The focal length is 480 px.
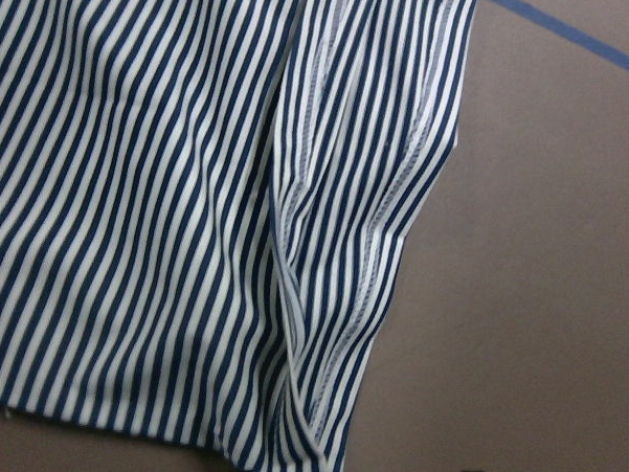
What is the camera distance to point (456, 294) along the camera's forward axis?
0.797 ft

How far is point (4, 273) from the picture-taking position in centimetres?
19.2

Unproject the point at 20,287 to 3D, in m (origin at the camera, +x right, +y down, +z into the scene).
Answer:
(-0.117, 0.020, 0.193)

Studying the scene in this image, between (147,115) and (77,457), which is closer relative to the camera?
(77,457)

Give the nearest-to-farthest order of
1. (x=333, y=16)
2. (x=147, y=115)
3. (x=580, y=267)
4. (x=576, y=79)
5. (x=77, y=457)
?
(x=77, y=457)
(x=147, y=115)
(x=333, y=16)
(x=580, y=267)
(x=576, y=79)

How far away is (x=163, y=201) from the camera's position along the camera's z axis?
0.20m

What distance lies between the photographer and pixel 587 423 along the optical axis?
0.25 m

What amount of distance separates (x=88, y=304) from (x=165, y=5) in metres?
0.14

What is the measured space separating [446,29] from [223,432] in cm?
22.4

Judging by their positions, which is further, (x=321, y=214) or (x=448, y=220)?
(x=448, y=220)

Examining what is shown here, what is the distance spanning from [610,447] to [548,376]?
49 millimetres

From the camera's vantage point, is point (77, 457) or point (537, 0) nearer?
point (77, 457)

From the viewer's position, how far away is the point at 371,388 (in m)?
0.22

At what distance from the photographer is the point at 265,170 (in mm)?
219

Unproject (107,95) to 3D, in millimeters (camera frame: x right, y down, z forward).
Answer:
(-91, -61, 211)

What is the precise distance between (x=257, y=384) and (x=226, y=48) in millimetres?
152

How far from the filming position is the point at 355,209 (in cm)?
22.4

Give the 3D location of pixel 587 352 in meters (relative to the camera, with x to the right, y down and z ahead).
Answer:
(0.144, 0.061, 0.256)

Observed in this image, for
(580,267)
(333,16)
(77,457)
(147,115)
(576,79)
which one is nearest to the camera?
(77,457)

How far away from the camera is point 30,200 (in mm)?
201

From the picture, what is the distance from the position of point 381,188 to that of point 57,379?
158mm

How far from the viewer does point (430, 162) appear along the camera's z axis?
234 mm

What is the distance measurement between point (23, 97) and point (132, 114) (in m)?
0.05
